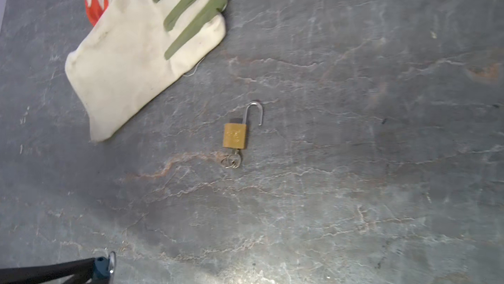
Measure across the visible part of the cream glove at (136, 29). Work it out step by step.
Actual size ≈ 13.0 cm
Edge pixels: (112, 0), (177, 78)
Apparent size = √((177 - 112)² + (78 - 0)²) = 102 px
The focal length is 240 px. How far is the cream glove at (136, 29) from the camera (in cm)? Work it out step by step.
Distance = focal length · actual size / apparent size = 240 · 13.0 / 102 = 30.6 cm
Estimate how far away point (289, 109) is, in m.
0.237
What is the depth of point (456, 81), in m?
0.188
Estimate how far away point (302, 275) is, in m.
0.221
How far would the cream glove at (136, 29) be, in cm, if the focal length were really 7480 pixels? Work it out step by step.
Distance = focal length · actual size / apparent size = 7480 · 13.0 / 102 = 953.3 cm
